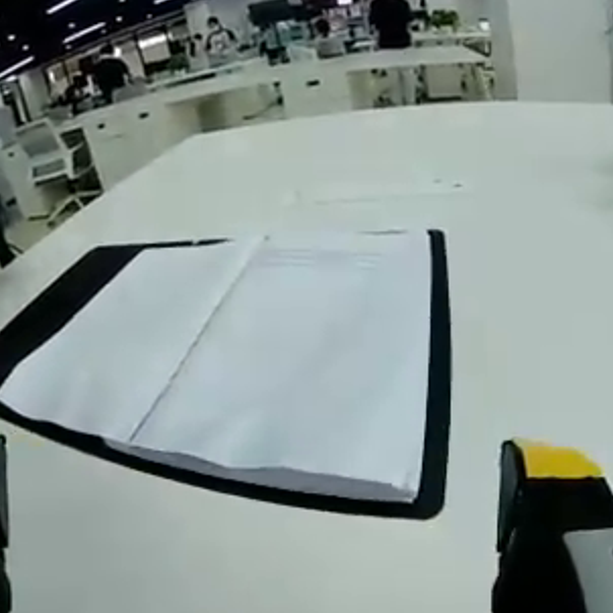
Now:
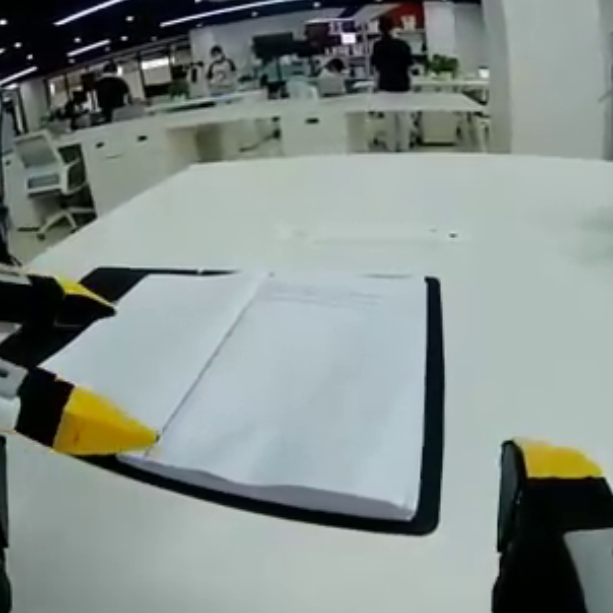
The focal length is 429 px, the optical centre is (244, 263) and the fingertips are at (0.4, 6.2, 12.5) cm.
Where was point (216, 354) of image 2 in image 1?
[206, 327]
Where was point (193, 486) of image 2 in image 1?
[186, 471]
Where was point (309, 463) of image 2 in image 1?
[300, 442]
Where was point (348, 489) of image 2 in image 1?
[341, 471]
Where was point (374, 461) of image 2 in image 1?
[371, 438]
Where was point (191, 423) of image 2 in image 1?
[179, 403]
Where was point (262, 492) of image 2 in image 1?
[254, 475]
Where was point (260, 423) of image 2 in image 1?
[251, 399]
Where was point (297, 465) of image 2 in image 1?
[287, 445]
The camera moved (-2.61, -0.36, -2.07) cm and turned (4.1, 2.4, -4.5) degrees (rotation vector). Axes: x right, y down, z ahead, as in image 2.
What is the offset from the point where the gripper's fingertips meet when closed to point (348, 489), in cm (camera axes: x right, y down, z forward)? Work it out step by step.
Match in image 1: (341, 471)
Lens distortion: too large to triangulate
Depth by eye ≈ 22.3 cm
Right of the camera ≈ 6.1 cm
Down from the camera ≈ 13.3 cm
From the fingertips = (right, down, depth) − fingertips = (6.1, 13.3, 22.3) − (0.4, 6.2, 12.5) = (5.7, 7.1, 9.8) cm
Between the fingers? no
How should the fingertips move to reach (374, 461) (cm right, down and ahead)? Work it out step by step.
Match in image 1: (371, 438)
Lens distortion: too large to triangulate
Depth by eye ≈ 23.9 cm
Right of the camera ≈ 8.1 cm
Down from the camera ≈ 12.4 cm
From the fingertips = (right, down, depth) − fingertips = (8.1, 12.4, 23.9) − (0.4, 6.2, 12.5) = (7.7, 6.2, 11.4) cm
Between the fingers? no
